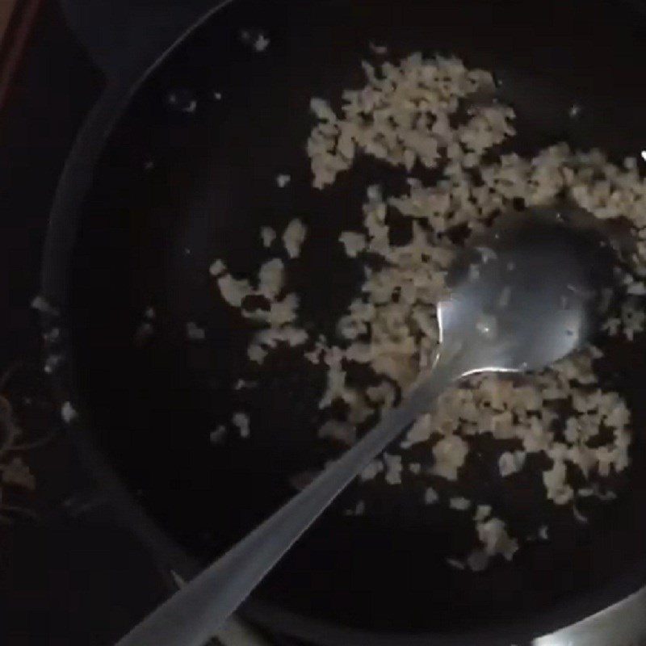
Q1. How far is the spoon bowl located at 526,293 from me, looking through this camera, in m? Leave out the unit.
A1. 0.533

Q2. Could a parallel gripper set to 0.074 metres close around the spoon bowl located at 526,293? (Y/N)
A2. Y

